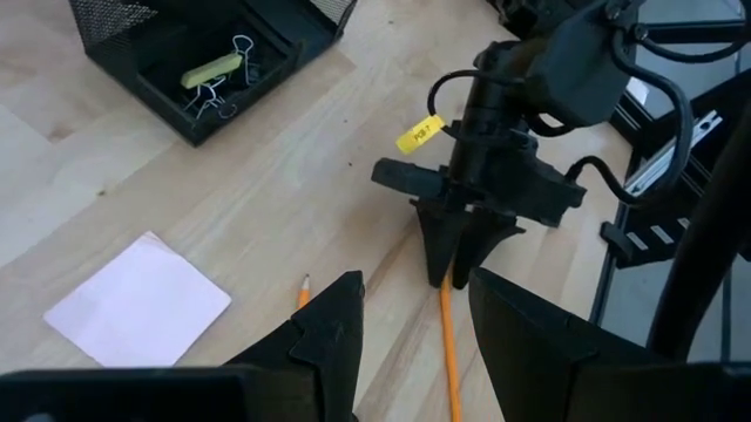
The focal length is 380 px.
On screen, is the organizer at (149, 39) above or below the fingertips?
The organizer at (149, 39) appears above the fingertips in the camera image.
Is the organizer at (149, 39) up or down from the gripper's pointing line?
It's up.
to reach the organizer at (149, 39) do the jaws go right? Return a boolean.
false
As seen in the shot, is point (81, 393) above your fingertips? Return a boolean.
False.
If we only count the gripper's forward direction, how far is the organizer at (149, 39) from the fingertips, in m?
It's 0.175 m.
